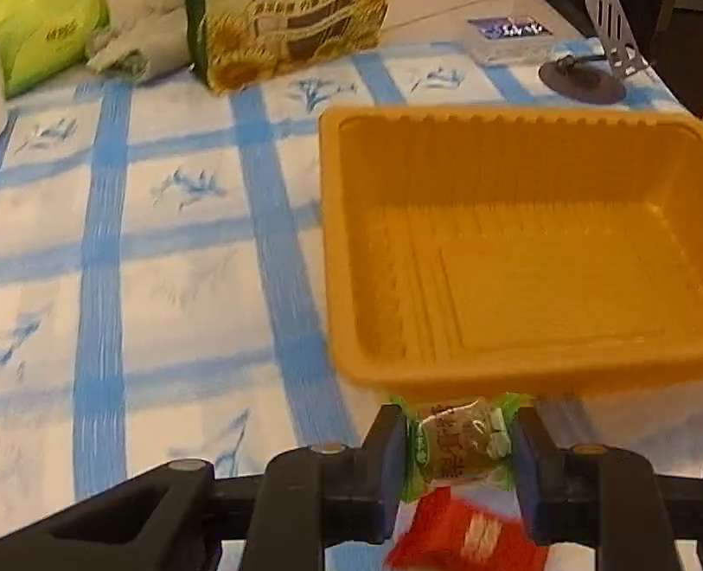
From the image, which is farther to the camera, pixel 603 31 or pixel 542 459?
pixel 603 31

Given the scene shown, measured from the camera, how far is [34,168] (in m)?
0.47

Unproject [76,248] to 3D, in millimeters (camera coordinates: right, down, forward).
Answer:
(-188, -23, 409)

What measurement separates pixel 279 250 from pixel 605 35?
0.35 m

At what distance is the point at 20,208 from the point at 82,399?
19.2 centimetres

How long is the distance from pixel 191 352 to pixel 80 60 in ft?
1.35

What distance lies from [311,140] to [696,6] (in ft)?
10.54

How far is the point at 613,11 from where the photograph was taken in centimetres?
52.4

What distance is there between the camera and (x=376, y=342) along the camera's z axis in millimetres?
342

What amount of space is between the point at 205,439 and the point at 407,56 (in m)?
0.43

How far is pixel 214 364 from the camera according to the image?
0.35 m

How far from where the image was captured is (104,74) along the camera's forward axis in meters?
0.57

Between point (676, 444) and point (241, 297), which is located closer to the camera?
point (676, 444)

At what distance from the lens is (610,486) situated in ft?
0.28

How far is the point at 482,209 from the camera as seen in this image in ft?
1.43

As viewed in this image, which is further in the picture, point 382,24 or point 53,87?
point 382,24

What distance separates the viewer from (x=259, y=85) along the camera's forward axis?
55.7 cm

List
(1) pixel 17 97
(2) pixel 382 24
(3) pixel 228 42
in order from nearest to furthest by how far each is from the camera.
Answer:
1. (3) pixel 228 42
2. (1) pixel 17 97
3. (2) pixel 382 24

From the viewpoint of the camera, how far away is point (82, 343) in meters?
0.35

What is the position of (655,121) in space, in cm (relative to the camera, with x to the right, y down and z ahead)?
(21.3, -11.7, 41.1)

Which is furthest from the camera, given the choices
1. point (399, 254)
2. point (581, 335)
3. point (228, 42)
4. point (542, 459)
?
point (228, 42)

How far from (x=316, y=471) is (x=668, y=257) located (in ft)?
1.26

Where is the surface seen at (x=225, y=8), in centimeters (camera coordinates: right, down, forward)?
(-10.9, -22.2, 48.4)
